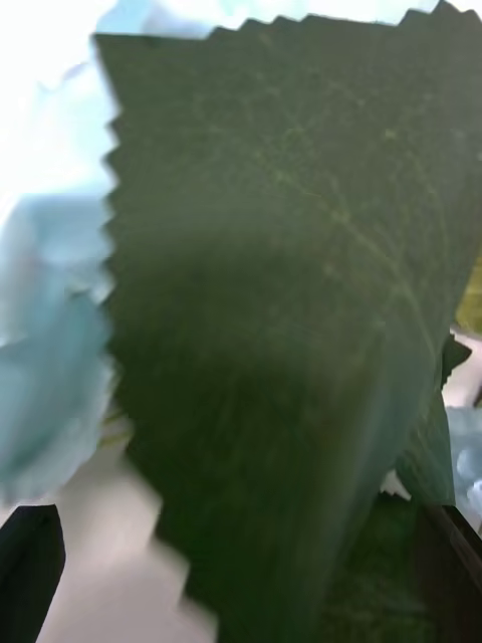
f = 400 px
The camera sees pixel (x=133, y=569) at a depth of 13 centimetres.
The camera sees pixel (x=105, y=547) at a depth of 13 centimetres.
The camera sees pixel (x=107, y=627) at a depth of 13 centimetres.
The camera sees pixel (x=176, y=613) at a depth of 14 centimetres.
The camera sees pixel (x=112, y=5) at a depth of 12 centimetres.
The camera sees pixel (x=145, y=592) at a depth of 13 centimetres.
